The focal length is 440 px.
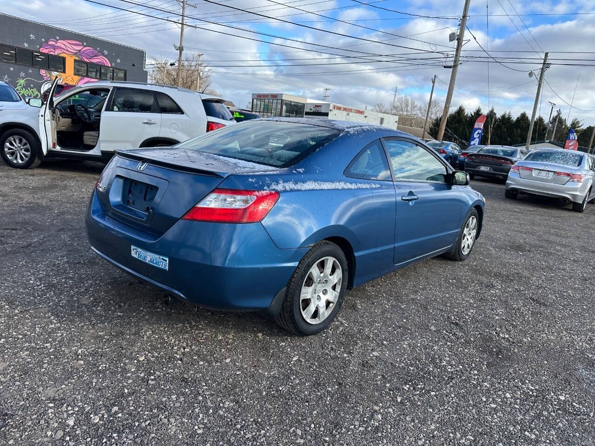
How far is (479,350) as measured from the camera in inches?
126

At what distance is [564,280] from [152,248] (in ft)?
15.3

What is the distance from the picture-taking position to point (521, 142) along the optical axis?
5294 centimetres

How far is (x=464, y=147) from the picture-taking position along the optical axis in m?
53.7

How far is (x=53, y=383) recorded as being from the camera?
7.65ft

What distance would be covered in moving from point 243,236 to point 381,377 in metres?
1.22

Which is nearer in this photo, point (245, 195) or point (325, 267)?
point (245, 195)

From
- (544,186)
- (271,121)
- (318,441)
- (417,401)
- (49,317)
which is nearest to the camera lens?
(318,441)

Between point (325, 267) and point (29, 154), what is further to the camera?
point (29, 154)

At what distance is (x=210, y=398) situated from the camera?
2.35m

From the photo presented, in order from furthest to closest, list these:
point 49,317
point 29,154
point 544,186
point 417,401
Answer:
point 544,186 > point 29,154 > point 49,317 > point 417,401

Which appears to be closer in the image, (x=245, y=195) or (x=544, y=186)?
(x=245, y=195)

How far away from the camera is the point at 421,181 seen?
162 inches

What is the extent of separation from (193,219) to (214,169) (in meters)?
0.35

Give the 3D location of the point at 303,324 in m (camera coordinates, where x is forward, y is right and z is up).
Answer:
(2.97, 0.04, -0.69)

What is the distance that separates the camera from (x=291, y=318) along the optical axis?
2.87 meters

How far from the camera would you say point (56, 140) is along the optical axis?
8375mm

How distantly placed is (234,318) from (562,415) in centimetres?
215

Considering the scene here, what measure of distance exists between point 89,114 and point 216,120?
2713 mm

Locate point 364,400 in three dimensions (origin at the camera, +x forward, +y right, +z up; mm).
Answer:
(2471, 376, -993)

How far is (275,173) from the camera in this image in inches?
110

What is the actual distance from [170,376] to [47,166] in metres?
8.57

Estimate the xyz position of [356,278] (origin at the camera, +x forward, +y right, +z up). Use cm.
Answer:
(339, 45, -43)
